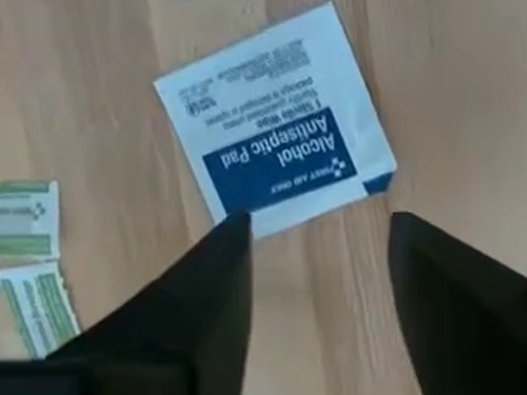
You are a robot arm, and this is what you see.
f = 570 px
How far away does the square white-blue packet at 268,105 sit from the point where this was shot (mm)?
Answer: Around 144 millimeters.
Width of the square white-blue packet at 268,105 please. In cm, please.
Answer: My estimate is 5.1 centimeters.
